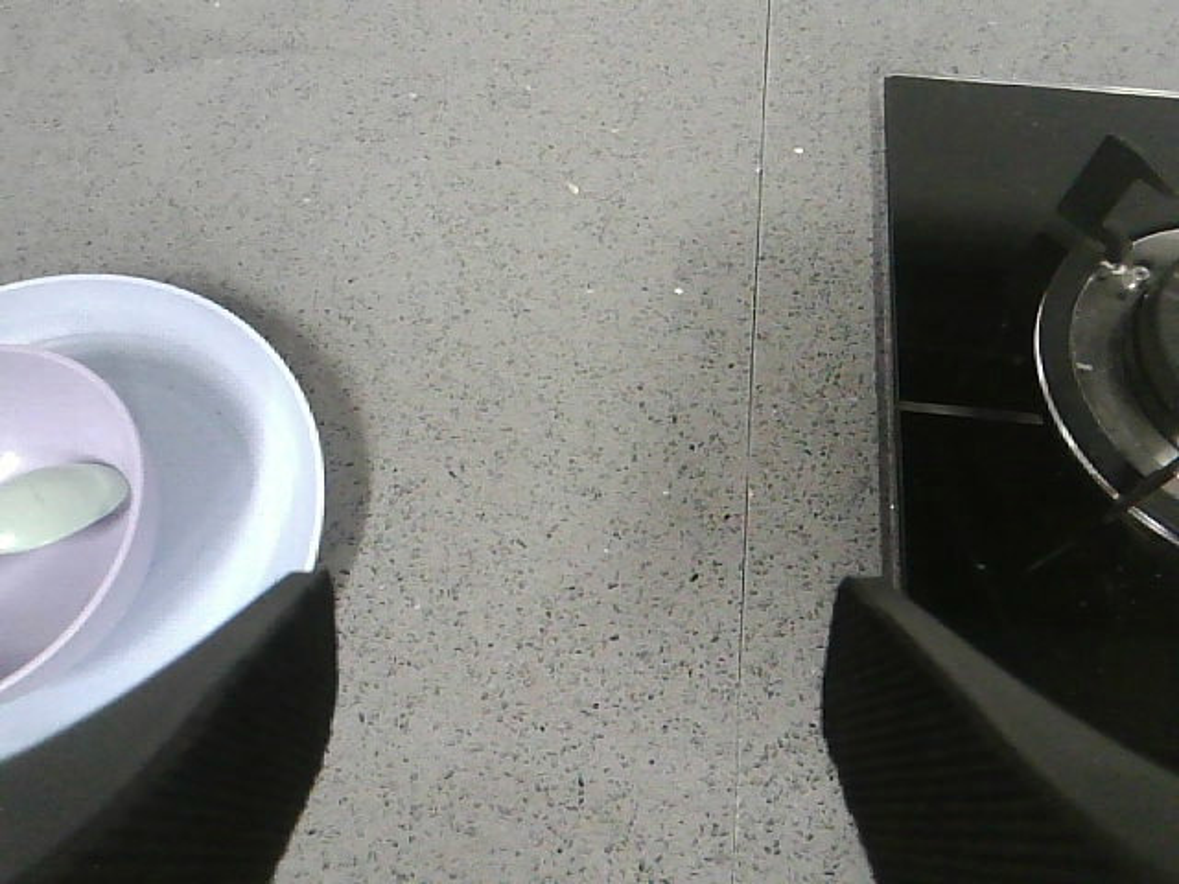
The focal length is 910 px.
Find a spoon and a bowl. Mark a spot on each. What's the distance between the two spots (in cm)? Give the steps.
Spoon: pixel (50, 501), depth ≈ 33.7 cm
Bowl: pixel (67, 590), depth ≈ 34.7 cm
Gap across the image ≈ 3.4 cm
Depth gap = 34.7 - 33.7 = 1.0 cm
Total distance = √(gap across the image² + depth gap²) = √(3.4² + 1.0²) = 3.5 cm
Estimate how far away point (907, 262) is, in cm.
42.6
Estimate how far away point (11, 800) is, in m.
0.067
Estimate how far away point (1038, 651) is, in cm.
34.1
